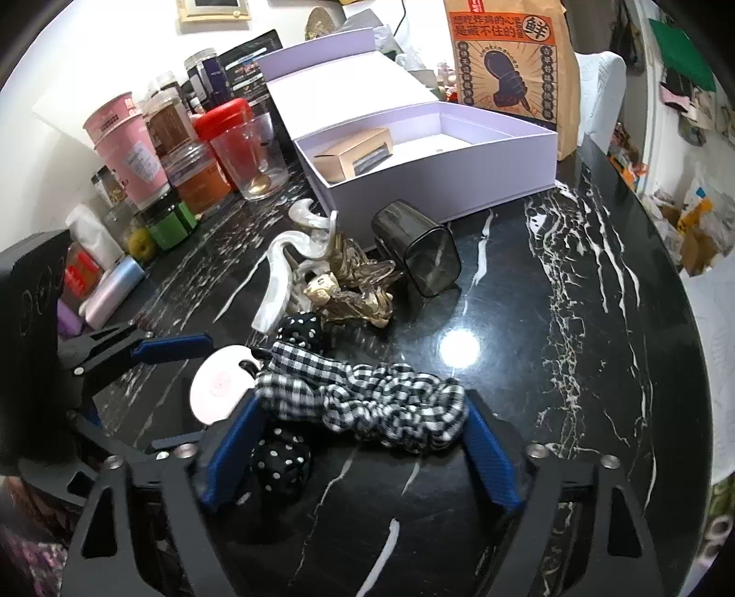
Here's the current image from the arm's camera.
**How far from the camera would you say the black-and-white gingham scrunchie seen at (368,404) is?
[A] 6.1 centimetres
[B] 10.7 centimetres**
B

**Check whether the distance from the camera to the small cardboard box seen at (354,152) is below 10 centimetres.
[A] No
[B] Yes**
A

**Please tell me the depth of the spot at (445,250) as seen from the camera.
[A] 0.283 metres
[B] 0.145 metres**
B

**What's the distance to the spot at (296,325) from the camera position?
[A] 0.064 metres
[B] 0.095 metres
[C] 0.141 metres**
C

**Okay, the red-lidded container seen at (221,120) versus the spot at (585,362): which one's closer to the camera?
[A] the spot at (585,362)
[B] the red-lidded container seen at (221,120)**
A

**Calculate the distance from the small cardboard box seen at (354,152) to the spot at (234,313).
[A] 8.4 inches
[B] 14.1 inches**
A

